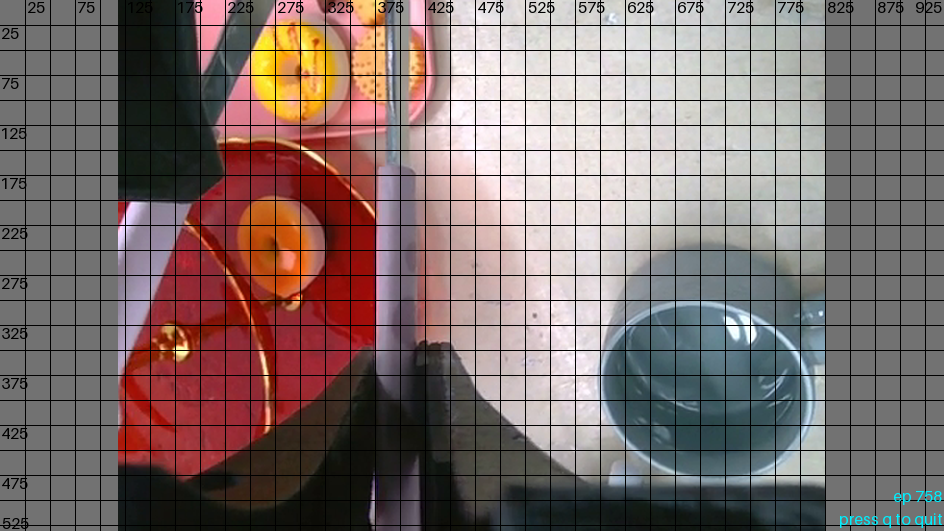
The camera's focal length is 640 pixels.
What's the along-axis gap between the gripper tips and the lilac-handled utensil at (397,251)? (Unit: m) 0.009 metres
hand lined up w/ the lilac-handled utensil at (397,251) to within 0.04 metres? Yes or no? yes
